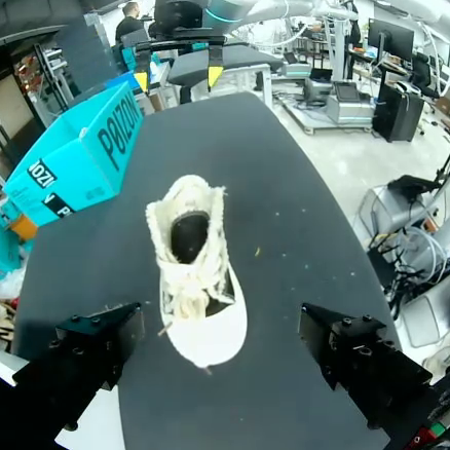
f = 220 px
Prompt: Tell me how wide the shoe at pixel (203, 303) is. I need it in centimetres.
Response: 7.1 centimetres, roughly.

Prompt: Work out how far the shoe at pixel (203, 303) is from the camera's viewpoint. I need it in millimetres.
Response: Around 200 millimetres.

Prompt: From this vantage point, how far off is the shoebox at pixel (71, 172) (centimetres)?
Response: Close to 34.0 centimetres.

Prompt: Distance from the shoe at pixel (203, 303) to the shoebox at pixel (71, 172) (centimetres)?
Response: About 36.0 centimetres.

